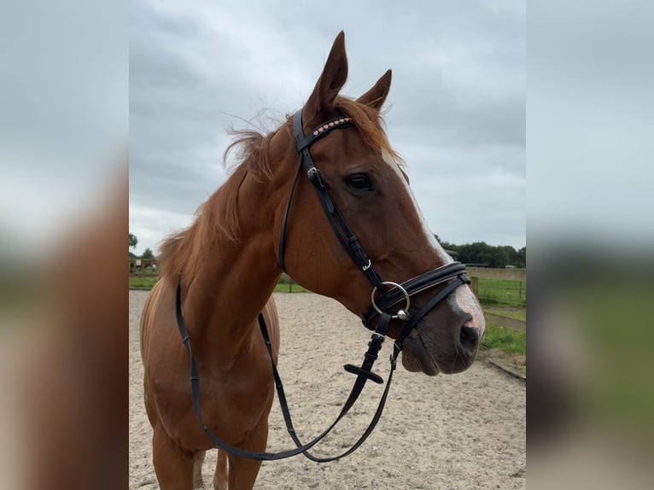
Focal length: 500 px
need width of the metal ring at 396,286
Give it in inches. 3 in
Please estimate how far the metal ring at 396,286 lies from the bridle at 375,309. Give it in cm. 7 cm
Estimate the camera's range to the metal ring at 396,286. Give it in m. 0.96 m
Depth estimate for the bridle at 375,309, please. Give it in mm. 998 mm
